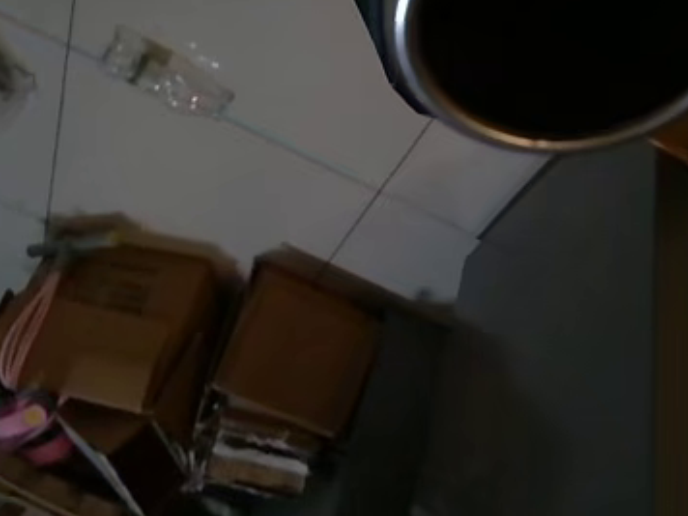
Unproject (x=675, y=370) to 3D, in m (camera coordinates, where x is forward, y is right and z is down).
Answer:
(0.689, 0.302, 0.103)

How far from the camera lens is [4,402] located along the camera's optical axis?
144.3 cm

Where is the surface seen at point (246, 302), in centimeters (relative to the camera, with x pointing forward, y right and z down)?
(145.3, -18.2, 8.2)

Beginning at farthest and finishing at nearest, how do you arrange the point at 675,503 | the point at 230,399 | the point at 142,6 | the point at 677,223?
the point at 230,399 > the point at 142,6 > the point at 677,223 > the point at 675,503

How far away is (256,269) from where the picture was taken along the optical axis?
1524mm

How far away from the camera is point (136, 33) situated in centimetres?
113.1

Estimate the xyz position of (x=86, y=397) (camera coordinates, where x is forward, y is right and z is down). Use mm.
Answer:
(1404, -455, 244)

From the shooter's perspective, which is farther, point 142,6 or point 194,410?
point 194,410

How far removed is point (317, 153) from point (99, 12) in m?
0.39

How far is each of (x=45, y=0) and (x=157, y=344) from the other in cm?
63.3

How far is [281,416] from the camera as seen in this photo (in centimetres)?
137.2

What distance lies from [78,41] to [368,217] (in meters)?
0.55

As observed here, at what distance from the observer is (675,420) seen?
0.66 m

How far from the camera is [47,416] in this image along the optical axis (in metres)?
1.38

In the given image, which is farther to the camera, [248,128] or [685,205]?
[248,128]

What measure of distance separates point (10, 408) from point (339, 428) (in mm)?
577

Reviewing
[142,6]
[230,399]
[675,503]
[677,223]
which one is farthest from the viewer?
[230,399]

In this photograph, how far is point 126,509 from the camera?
1516mm

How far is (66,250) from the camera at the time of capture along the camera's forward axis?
153.2cm

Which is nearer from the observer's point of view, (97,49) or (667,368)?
(667,368)

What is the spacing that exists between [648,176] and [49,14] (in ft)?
2.92

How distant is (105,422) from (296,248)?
1.505 feet

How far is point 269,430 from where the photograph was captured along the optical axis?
1.39 m
